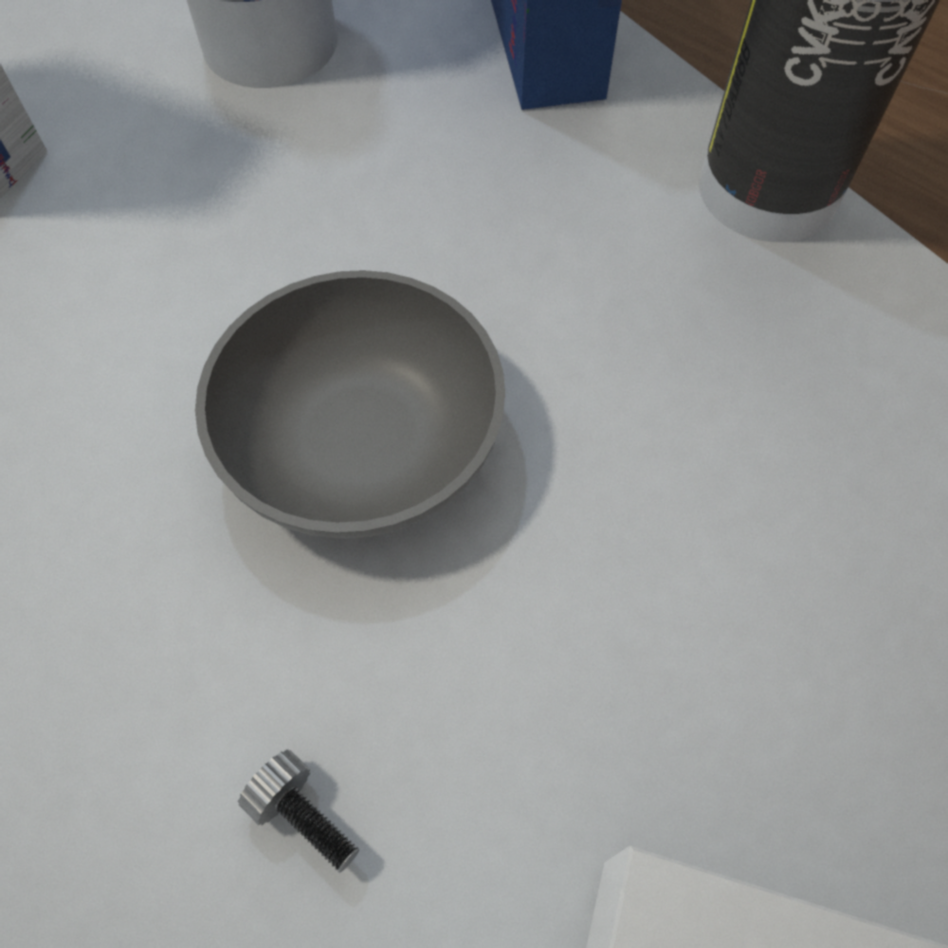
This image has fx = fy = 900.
- closest between point x=870, y=232 and the bolt at x=299, y=811: The bolt at x=299, y=811.
- point x=464, y=385/point x=560, y=71 farther from lens: Point x=560, y=71.
- point x=938, y=9 camera range: 42cm.
